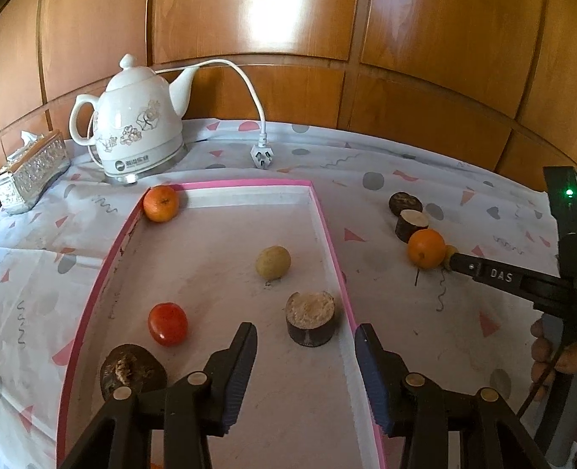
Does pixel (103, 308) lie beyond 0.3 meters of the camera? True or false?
false
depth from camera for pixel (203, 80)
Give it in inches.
It's roughly 16.1 inches from the lens.
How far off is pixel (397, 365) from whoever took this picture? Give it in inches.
Pixel (397, 365) sits about 3.0 inches away.
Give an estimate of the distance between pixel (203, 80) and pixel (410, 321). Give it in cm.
~50.0 centimeters
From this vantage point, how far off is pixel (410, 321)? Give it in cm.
I'd say 18.9 centimeters.
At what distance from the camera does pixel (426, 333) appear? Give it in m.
It's 0.180 meters away.
